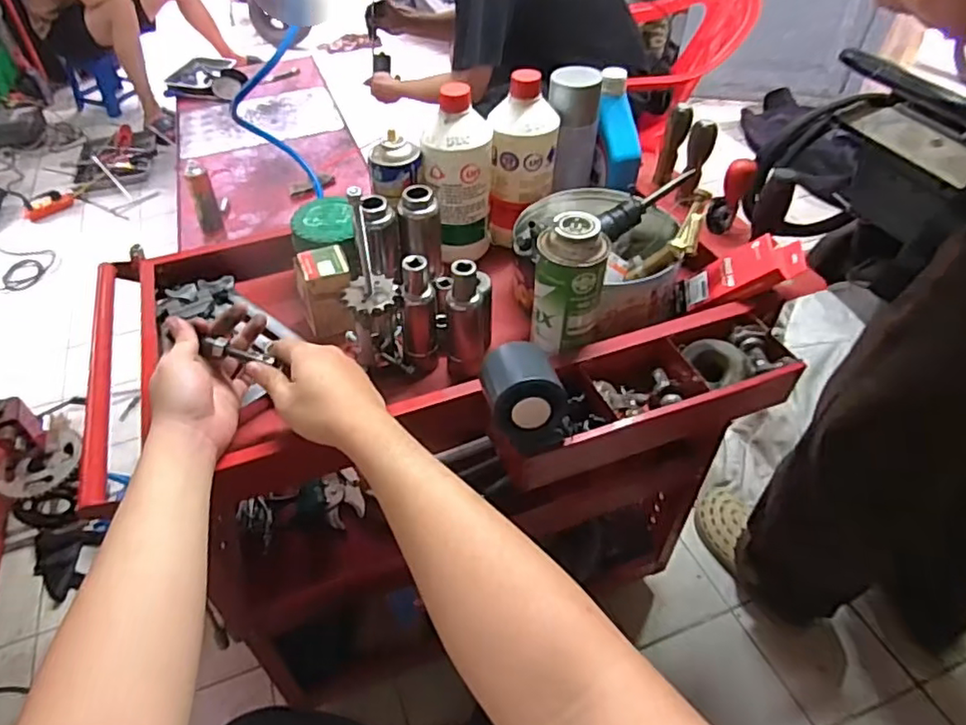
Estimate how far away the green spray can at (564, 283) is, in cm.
60.0
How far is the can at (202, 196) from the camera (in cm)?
167.8
